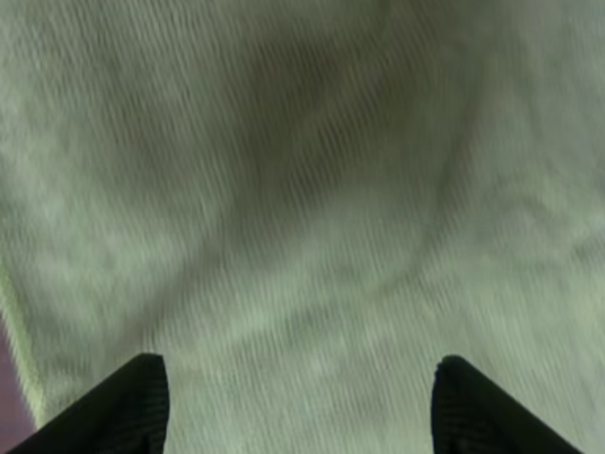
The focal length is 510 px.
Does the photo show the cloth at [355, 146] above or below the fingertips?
The cloth at [355, 146] appears above the fingertips in the photo.
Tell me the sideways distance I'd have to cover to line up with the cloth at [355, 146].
Approximately 2.0 cm right.
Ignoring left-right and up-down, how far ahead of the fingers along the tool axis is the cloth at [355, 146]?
8.1 cm or so.
